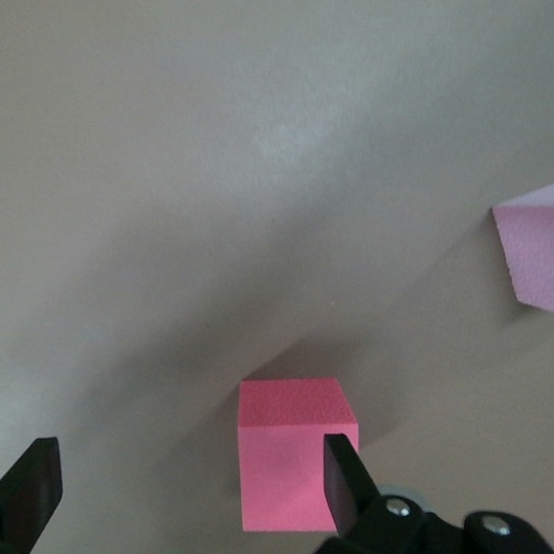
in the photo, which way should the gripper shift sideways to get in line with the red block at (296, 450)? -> Right
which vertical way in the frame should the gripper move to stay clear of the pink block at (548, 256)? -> Down
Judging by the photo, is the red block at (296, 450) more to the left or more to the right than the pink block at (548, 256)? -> Left
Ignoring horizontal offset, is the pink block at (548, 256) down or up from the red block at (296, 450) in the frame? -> Up
